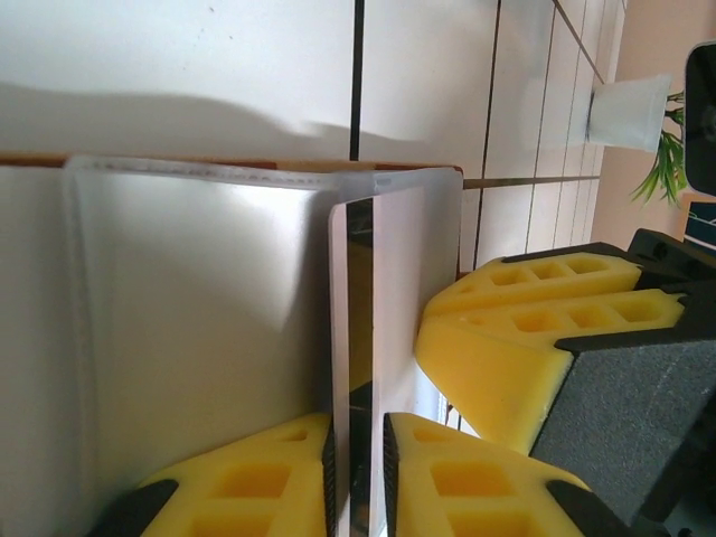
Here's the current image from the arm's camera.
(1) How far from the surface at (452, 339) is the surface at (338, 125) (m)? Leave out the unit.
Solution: 0.060
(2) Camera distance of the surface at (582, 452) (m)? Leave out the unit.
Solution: 0.104
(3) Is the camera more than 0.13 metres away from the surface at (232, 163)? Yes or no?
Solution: No.
